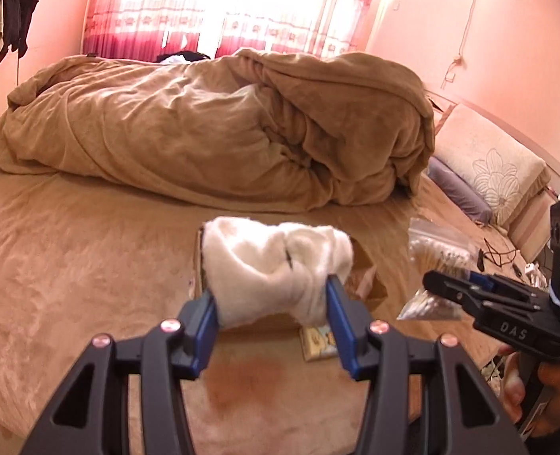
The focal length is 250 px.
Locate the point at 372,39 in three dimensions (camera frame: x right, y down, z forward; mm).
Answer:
(1144, -2260, 2144)

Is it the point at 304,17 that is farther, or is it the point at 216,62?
the point at 304,17

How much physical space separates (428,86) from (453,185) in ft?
3.855

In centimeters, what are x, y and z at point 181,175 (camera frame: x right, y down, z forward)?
(-18.0, -9.4, 41.3)

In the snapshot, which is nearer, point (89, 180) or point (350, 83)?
point (350, 83)

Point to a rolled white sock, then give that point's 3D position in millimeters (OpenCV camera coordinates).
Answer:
[275,265], at (-2, 17, 110)

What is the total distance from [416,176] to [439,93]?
153.4 cm

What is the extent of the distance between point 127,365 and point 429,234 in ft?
0.727

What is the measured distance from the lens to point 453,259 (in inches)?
6.70

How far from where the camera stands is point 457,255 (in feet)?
0.565

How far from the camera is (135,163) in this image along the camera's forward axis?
388 millimetres

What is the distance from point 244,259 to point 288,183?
404 millimetres

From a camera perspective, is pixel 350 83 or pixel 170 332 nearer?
pixel 170 332

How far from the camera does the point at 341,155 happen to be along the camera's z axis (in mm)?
471

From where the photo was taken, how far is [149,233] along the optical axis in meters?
0.358

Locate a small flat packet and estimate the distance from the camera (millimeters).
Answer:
(316, 342), 279 millimeters

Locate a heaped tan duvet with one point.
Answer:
[215,130]

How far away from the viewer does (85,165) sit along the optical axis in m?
0.366

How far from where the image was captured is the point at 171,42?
1.779m

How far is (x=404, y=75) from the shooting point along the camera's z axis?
32.1cm
